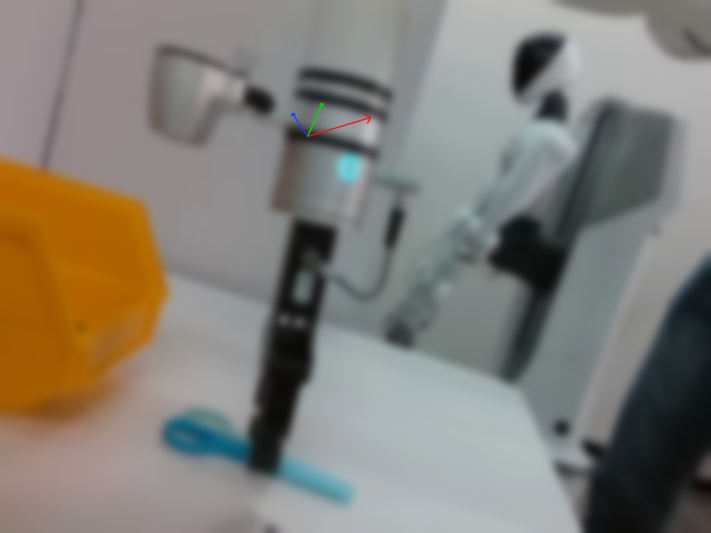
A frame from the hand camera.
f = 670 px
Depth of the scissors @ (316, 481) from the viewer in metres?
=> Approx. 0.40 m.
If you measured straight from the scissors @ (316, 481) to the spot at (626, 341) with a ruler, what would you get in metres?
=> Approx. 2.43 m.
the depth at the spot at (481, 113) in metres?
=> Approx. 2.38 m.
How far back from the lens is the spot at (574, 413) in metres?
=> Approx. 2.01 m.
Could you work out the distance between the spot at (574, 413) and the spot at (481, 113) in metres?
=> Approx. 1.06 m.
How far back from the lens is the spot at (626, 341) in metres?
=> Approx. 2.58 m.
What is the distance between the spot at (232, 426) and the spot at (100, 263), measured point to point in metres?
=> Approx. 0.15 m.
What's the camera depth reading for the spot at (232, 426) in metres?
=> Approx. 0.45 m.
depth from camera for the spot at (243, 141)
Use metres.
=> Approx. 0.79 m.
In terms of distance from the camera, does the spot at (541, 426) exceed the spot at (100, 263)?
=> Yes.
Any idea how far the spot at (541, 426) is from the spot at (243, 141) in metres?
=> Approx. 1.56 m.
